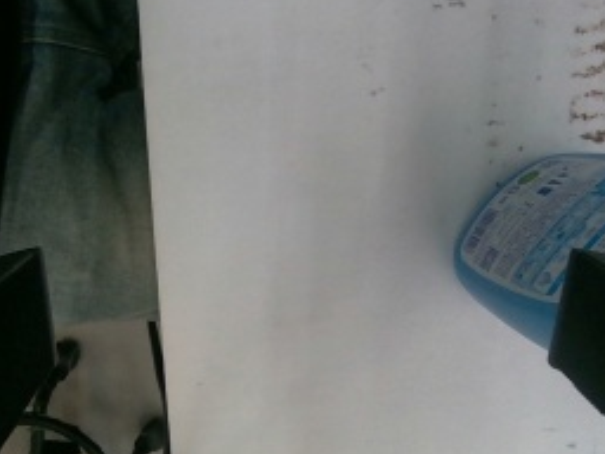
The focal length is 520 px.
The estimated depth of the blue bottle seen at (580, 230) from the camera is 19.6 cm.
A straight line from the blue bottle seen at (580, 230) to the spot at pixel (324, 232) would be 12.7 cm long.
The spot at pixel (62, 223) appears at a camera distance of 35.5 cm.
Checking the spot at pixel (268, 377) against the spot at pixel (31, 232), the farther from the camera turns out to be the spot at pixel (31, 232).
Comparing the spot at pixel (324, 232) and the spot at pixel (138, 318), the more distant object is the spot at pixel (138, 318).
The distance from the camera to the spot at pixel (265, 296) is 29.0 cm.
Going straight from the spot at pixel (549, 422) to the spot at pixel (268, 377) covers 16.6 cm.
